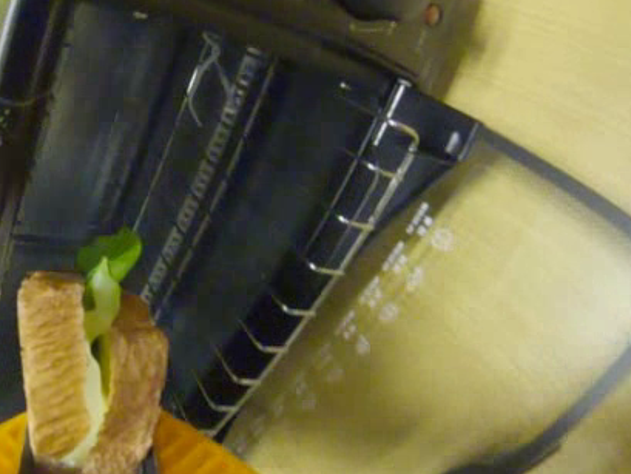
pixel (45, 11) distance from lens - 93mm
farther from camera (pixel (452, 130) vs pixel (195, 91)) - pixel (195, 91)
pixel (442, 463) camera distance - 209mm
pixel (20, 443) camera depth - 93mm
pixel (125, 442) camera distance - 99mm
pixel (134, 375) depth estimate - 105mm
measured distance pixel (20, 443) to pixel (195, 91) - 253mm
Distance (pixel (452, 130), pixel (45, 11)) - 149mm
